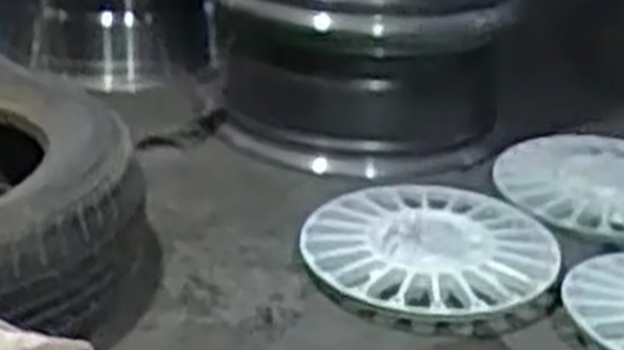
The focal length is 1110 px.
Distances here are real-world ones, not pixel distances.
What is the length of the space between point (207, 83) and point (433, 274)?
835 millimetres

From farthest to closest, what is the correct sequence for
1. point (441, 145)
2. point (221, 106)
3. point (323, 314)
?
1. point (221, 106)
2. point (441, 145)
3. point (323, 314)

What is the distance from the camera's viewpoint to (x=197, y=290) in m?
1.369

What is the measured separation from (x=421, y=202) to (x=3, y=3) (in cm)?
103.2

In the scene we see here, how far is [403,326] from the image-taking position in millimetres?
1296

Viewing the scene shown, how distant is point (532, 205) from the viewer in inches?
60.62

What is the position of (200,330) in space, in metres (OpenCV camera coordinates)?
(-0.127, 0.177, 1.270)

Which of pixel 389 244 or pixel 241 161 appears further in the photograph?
pixel 241 161

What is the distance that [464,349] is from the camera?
1243mm

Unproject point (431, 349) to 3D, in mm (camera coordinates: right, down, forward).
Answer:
(135, 197, 1255)

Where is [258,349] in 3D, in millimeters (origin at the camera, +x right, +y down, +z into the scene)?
(-58, 192, 1232)

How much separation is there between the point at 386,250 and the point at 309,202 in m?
0.259

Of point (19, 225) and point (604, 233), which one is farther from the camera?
point (604, 233)

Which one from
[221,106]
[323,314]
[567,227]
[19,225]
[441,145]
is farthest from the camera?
[221,106]

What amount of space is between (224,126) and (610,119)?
691 mm

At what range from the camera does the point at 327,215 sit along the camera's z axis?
1.470 meters

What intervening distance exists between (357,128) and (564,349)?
595 mm

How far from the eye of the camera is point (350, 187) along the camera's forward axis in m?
1.578

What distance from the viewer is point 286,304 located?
133.8cm

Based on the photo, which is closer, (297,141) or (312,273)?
(312,273)

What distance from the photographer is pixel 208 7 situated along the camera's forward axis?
6.406 feet

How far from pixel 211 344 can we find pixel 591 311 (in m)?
0.436

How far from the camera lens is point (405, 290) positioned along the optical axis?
1.277m
